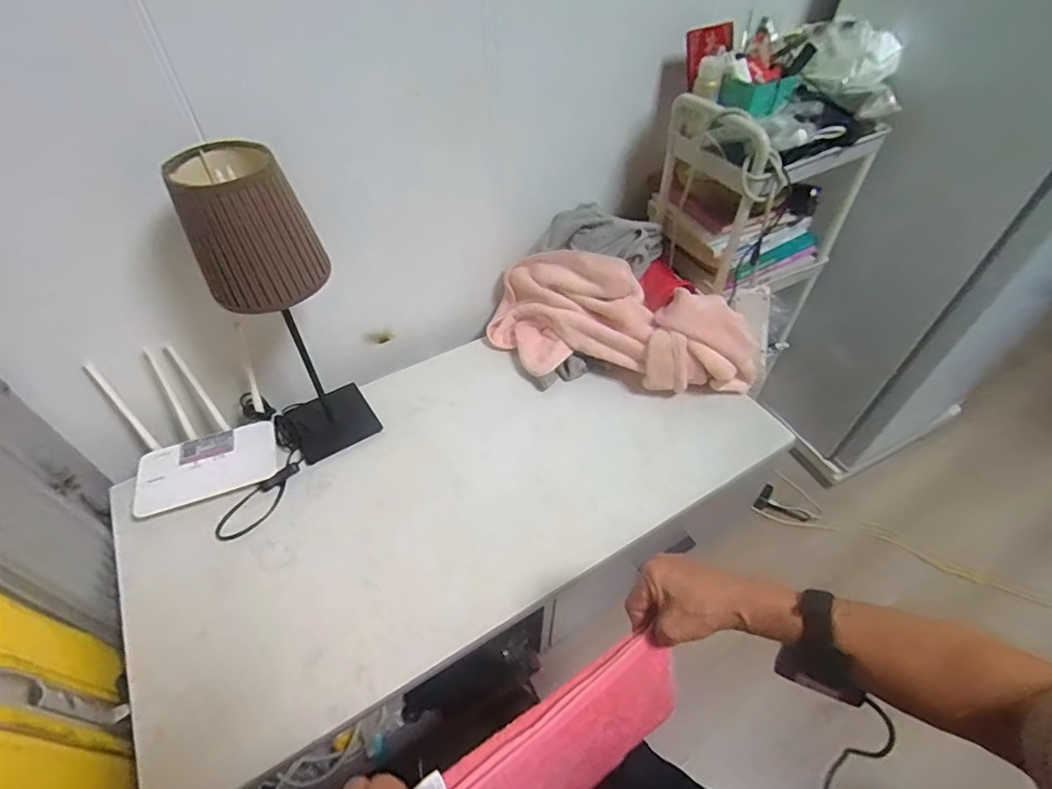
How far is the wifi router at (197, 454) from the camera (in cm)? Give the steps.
Endpoints: (145, 346), (197, 503)
Actual size ≈ 25.4 cm
Size in the image = √((197 − 145)² + (503 − 346)²) = 165 px
Focal length ≈ 520 px
Distance from the camera = focal length × actual size / size in the image = 520 × 25.4 / 165 = 80.0 cm
